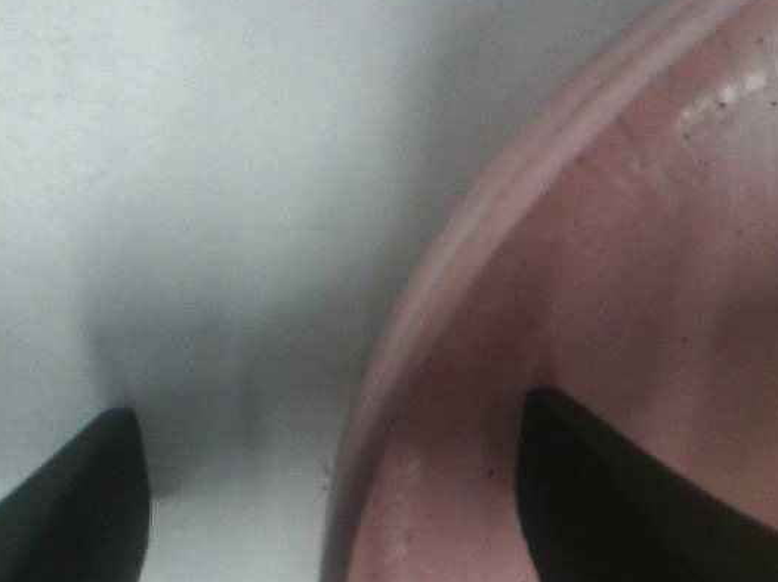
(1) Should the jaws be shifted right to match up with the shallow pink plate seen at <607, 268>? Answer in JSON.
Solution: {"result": true}
